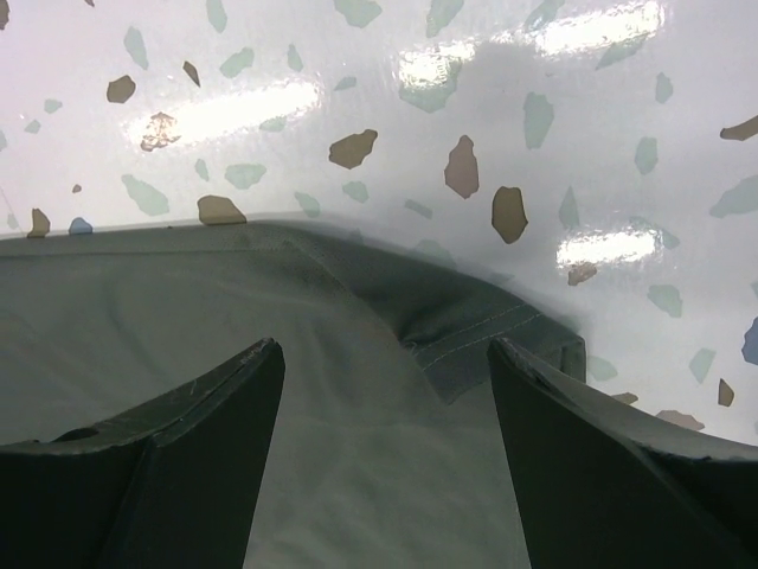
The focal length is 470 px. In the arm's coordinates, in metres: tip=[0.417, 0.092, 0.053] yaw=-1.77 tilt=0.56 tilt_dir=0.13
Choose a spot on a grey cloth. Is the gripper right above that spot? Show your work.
Grey cloth: at (387, 474)
Going straight down, the gripper lands at: (403, 307)
Error right in the image: about -0.009 m
Error up in the image: about -0.091 m
Image right, in the arm's axes = (cos(yaw), sin(yaw)) = (cos(-1.77), sin(-1.77)) = (-0.198, -0.980)
Image up, in the arm's axes = (-sin(yaw), cos(yaw)) = (0.980, -0.198)
Move = error right * image right + error up * image up = -0.009 * (-0.198, -0.980) + (-0.091) * (0.980, -0.198) = (-0.087, 0.027) m
Target = tip + move = (0.417, 0.092) + (-0.087, 0.027) = (0.330, 0.119) m
Length of the move = sqrt((-0.087)^2 + 0.027^2) = 0.091 m
Lined up (within 0.02 m)? 0.091 >= 0.02, so no
